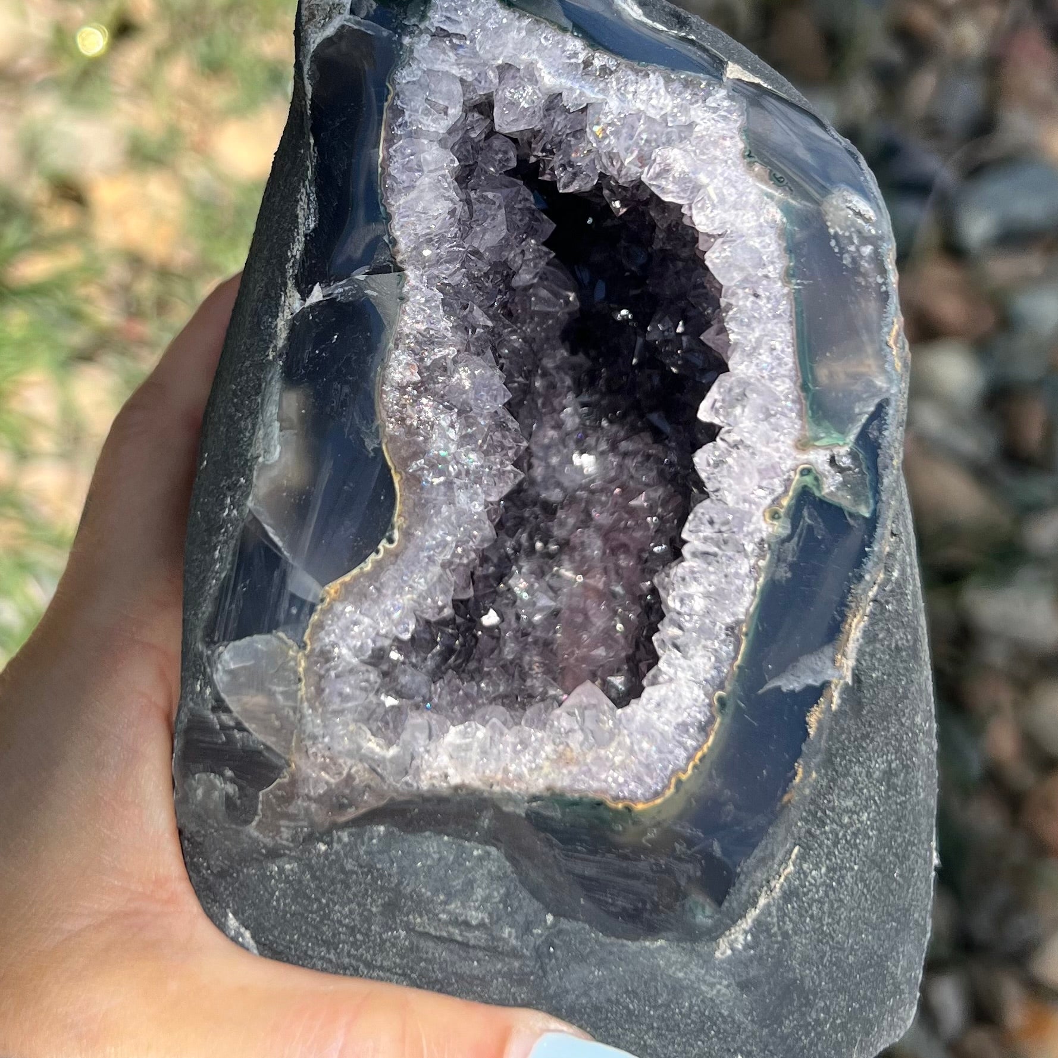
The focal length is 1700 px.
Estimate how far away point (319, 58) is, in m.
0.359
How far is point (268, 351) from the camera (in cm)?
36.7
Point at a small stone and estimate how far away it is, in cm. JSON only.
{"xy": [952, 503], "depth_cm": 55.8}
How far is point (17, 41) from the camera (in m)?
0.593
